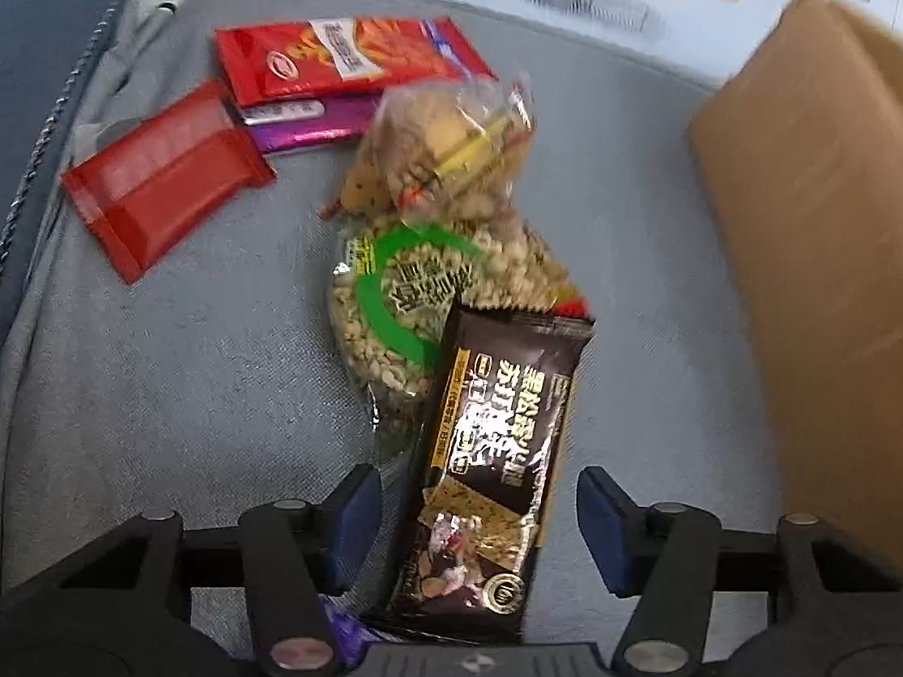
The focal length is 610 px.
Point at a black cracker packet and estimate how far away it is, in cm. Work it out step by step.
Location: (469, 540)
Endpoints: (414, 457), (551, 489)
Size in the image = sqrt((551 - 414)^2 + (489 - 457)^2) = 141 px
True size: about 4.5 cm
Distance = focal length * true size / size in the image = 610 * 4.5 / 141 = 19.5 cm
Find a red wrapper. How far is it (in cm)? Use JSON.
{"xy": [321, 57], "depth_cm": 26.3}
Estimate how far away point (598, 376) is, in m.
0.251
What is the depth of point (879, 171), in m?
0.210
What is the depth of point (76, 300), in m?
0.190
